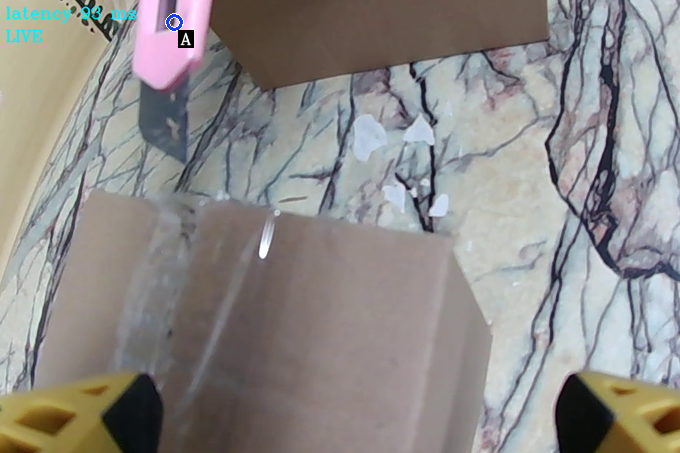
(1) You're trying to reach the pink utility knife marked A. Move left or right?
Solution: Left
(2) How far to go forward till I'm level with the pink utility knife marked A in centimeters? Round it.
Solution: 8 cm
